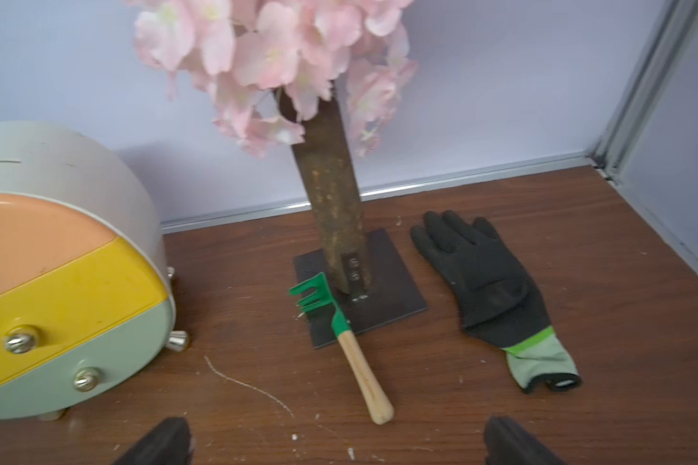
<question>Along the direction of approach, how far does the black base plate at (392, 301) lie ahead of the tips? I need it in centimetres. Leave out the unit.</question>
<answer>27.1</answer>
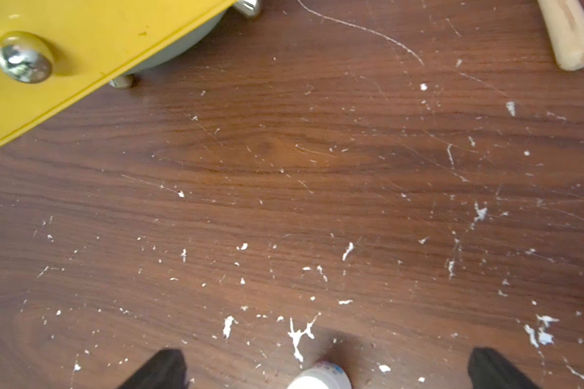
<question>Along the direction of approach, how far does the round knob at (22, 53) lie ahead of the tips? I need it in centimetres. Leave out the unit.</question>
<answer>10.3</answer>
